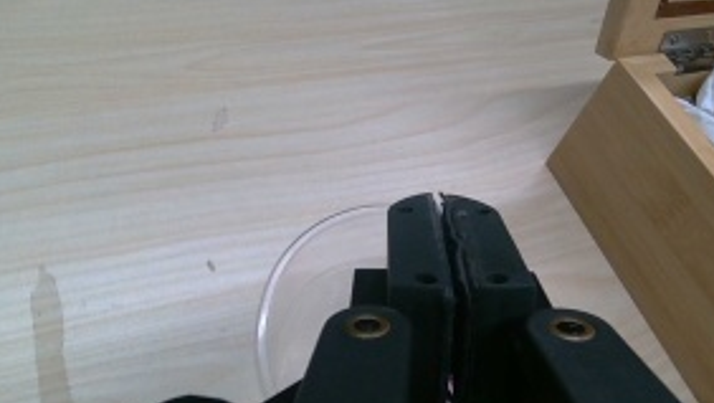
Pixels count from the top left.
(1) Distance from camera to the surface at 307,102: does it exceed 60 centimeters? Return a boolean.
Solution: false
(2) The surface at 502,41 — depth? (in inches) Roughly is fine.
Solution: 14 inches
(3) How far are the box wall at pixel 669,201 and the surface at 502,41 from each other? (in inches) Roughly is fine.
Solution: 7 inches
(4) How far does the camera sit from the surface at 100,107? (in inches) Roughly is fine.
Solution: 11 inches
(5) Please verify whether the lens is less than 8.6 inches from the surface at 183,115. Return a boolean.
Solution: false
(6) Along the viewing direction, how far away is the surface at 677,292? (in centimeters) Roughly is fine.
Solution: 23 centimeters
